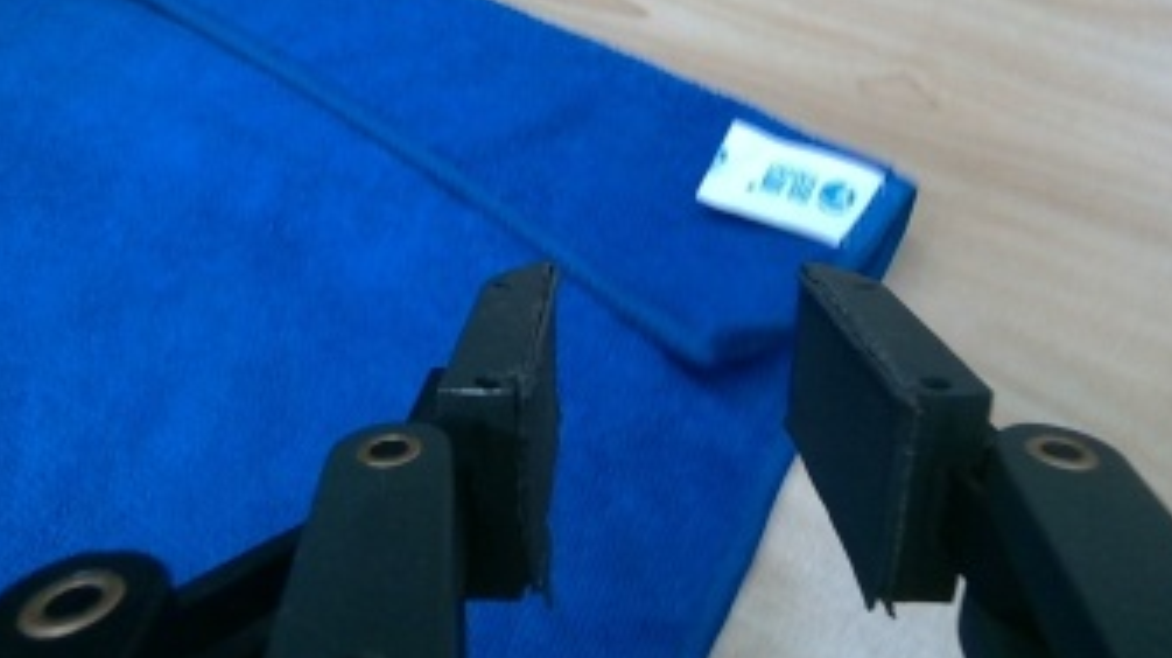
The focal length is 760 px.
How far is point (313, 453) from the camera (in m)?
0.161
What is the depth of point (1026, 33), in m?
0.207
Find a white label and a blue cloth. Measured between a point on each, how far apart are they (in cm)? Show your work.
White label: pixel (785, 183), depth: about 16.5 cm
Blue cloth: pixel (229, 141), depth: about 20.4 cm
Difference in the image plane: about 14.2 cm
Depth difference = 20.4 - 16.5 = 3.9 cm
Straight-line distance = sqrt(difference in the image plane^2 + depth difference^2) = sqrt(14.2^2 + 3.9^2) = 14.7 cm
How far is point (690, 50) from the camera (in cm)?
21.2
